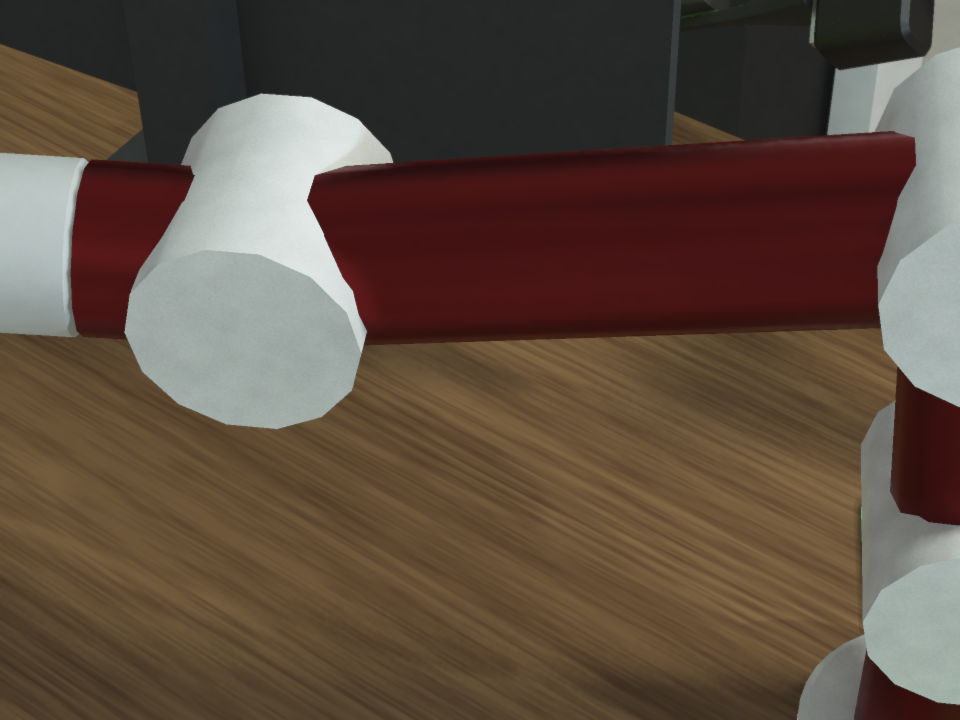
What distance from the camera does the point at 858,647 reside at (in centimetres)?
90.7

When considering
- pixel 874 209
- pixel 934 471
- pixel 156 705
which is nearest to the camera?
pixel 874 209

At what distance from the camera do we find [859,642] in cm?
90.9

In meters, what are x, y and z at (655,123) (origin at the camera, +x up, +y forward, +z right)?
(0.112, 0.951, 0.083)

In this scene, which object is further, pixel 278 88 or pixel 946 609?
pixel 278 88

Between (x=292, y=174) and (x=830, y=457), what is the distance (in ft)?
1.350

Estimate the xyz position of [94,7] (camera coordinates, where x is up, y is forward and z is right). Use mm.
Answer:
(194, 1108, -213)

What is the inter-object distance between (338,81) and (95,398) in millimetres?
218

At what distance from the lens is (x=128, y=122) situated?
1273mm

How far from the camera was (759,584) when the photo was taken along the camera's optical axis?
98.4 cm

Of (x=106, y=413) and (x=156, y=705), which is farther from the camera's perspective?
(x=106, y=413)

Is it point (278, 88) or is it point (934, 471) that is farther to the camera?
point (278, 88)

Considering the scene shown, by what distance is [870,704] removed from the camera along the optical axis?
84.7 cm

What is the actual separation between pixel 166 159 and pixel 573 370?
254 mm

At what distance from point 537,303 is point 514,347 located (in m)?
0.399

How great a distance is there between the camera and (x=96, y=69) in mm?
1139

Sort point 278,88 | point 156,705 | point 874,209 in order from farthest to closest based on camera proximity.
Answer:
point 278,88
point 156,705
point 874,209

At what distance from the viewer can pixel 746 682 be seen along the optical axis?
0.940 m

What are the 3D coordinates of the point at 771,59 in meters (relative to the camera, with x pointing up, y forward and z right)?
(0.358, 2.391, 0.347)

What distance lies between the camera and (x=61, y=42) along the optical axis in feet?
3.742

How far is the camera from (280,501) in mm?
1029

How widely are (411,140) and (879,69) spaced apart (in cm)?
155.7

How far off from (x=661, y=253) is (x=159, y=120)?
0.477 metres
